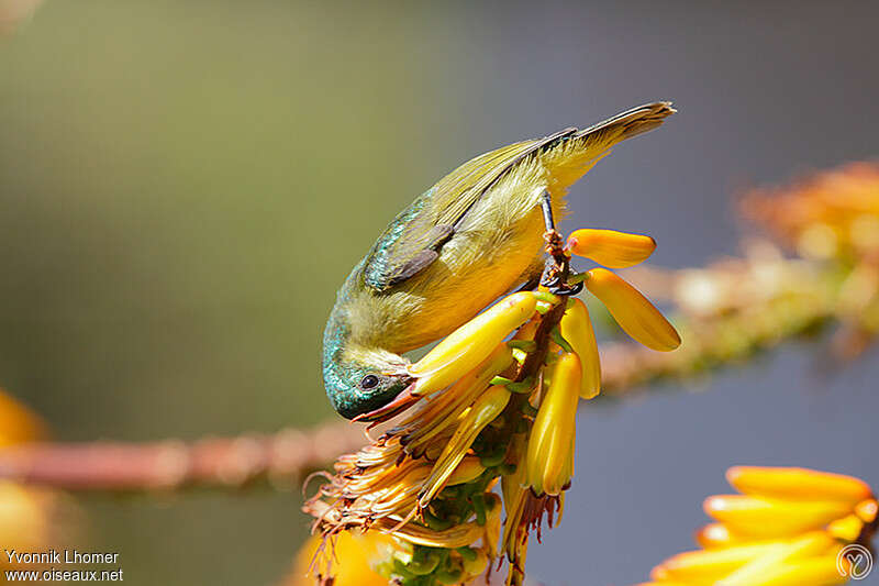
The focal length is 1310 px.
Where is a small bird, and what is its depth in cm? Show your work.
Position in the image: (455, 257)
Endpoints: (326, 379), (669, 102)
Span in pixels = sqrt((669 - 326)**2 + (379 - 102)**2) = 441 px
True span ~ 9.2 cm
Distance = focal length * true span / span in pixels = 1310 * 9.2 / 441 = 27.3 cm
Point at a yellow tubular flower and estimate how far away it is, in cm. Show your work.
Position in the image: (772, 515)
Endpoints: (705, 511), (846, 515)
Span in pixels = sqrt((846 - 705)**2 + (515 - 511)**2) = 141 px
True span ~ 3.1 cm
Distance = focal length * true span / span in pixels = 1310 * 3.1 / 141 = 28.8 cm
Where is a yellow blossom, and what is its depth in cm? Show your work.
Position in the image: (555, 430)
Endpoints: (542, 494), (569, 353)
Span in pixels = sqrt((569 - 542)**2 + (494 - 353)**2) = 144 px
True span ~ 2.7 cm
Distance = focal length * true span / span in pixels = 1310 * 2.7 / 144 = 24.6 cm
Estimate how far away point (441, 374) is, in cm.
24.8
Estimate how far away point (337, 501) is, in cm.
27.0
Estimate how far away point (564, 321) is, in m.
0.25
